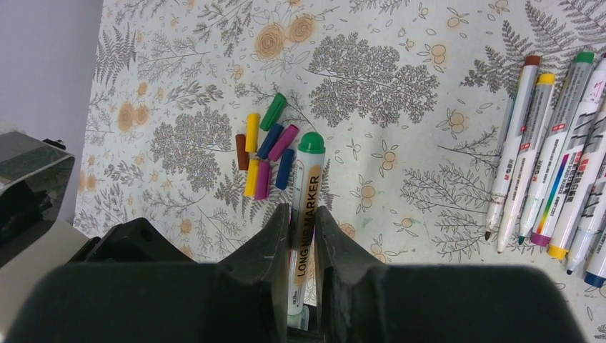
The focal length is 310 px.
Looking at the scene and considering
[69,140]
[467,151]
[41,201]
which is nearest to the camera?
[41,201]

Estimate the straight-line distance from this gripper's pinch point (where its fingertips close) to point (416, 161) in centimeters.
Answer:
14.8

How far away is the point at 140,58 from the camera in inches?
18.10

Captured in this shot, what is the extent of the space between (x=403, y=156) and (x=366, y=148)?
0.110 feet

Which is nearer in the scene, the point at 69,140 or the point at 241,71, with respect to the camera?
the point at 241,71

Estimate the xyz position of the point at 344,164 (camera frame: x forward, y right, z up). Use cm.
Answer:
(29.1, 3.6, 1.0)

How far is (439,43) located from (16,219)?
288mm

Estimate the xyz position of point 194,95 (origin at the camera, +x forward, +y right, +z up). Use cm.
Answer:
(39.7, -14.4, 10.3)

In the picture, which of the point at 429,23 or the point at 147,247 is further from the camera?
the point at 429,23

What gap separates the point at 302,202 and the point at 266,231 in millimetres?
31

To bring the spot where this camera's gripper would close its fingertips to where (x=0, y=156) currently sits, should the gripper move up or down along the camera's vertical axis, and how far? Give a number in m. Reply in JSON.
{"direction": "up", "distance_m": 0.025}

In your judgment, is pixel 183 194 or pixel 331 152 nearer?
pixel 331 152

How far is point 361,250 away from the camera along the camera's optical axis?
91mm

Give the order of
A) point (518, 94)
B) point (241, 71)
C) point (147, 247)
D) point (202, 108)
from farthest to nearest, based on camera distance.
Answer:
point (202, 108)
point (241, 71)
point (518, 94)
point (147, 247)

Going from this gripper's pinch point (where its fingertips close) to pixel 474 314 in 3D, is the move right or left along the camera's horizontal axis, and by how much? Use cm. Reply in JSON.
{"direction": "right", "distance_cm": 1.8}

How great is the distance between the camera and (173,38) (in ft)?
1.389

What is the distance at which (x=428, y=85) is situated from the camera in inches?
10.10

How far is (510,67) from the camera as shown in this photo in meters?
0.228

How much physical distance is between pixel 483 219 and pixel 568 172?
0.201 ft

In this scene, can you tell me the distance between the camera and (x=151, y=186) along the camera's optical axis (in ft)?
1.430

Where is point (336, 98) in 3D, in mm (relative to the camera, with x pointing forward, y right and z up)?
(298, 29, 74)

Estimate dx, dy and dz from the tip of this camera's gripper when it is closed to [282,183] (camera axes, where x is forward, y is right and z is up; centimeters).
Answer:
(16.5, -2.3, 1.0)

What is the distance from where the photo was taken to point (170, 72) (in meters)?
0.423

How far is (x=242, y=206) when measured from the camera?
13.81 inches

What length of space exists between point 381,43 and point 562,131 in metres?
0.154

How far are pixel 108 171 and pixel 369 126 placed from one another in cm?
43.2

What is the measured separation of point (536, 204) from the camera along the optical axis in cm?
21.0
